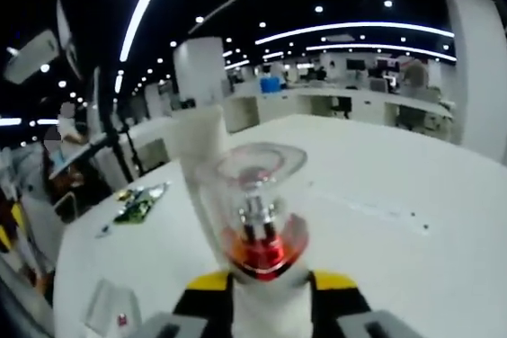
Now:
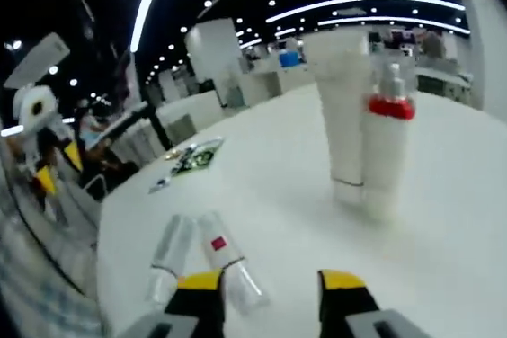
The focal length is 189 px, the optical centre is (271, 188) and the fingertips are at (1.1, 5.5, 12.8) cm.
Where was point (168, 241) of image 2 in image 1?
[94, 305]
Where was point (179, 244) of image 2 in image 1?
[102, 308]
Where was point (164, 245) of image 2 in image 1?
[91, 307]
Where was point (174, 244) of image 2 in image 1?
[98, 308]
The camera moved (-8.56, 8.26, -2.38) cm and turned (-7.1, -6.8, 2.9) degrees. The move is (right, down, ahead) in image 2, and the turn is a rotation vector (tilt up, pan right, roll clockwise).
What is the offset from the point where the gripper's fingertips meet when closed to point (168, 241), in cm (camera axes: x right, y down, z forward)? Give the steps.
Same point in image 1: (94, 305)
Lens distortion: too large to triangulate
Estimated depth ≈ 18.9 cm
Right of the camera ≈ -12.0 cm
Down from the camera ≈ 6.2 cm
From the fingertips = (right, down, depth) - fingertips = (-12.0, 6.2, 18.9) - (1.1, 5.5, 12.8) = (-13.1, 0.7, 6.1) cm
Would closing now pinch that exact spot? no
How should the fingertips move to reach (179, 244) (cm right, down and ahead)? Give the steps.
Same point in image 1: (102, 308)
Lens distortion: too large to triangulate
Estimated depth ≈ 19.3 cm
Right of the camera ≈ -10.7 cm
Down from the camera ≈ 6.6 cm
From the fingertips = (right, down, depth) - fingertips = (-10.7, 6.6, 19.3) - (1.1, 5.5, 12.8) = (-11.8, 1.1, 6.5) cm
Would closing now pinch that exact spot? no
